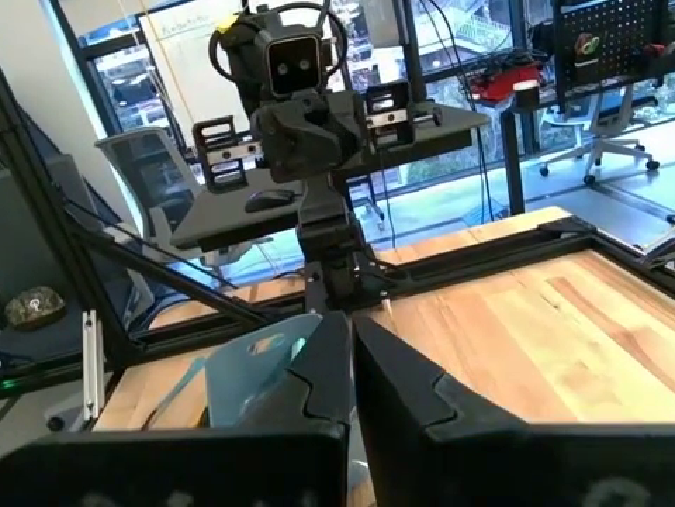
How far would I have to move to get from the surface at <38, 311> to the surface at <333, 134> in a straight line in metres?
1.83 m.
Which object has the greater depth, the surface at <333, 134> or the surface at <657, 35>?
The surface at <657, 35>.
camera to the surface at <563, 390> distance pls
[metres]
0.45 m.
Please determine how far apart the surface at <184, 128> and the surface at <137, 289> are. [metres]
1.69 m.
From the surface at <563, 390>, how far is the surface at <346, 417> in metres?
0.46 m.
